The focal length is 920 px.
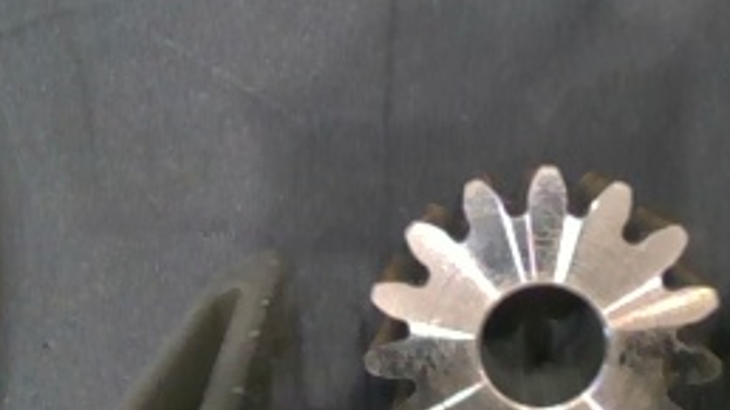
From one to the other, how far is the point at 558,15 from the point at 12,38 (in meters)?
0.076

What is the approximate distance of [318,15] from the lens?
0.131 metres

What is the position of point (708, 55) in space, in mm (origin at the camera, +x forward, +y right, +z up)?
(124, 46, 20)

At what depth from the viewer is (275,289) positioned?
114 millimetres

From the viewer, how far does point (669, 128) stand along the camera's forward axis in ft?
0.411

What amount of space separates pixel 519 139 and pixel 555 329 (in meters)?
0.027

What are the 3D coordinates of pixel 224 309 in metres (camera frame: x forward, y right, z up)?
(0.110, -0.016, -0.013)

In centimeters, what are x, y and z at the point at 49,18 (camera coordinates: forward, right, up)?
(13.6, -4.4, 2.5)

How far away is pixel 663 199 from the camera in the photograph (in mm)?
126

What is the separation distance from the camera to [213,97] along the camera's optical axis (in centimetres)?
13.4

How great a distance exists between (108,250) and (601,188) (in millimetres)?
72

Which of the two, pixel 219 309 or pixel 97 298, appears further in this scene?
pixel 97 298

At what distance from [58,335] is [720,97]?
101mm

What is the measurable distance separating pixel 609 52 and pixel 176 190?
0.209ft

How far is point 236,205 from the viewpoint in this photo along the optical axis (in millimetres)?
135

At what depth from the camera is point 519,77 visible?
128mm

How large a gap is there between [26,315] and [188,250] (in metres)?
0.027

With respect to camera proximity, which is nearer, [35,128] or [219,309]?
[219,309]

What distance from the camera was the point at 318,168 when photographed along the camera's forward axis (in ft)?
0.435

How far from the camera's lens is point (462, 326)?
10.9 cm

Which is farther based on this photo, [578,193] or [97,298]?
[97,298]
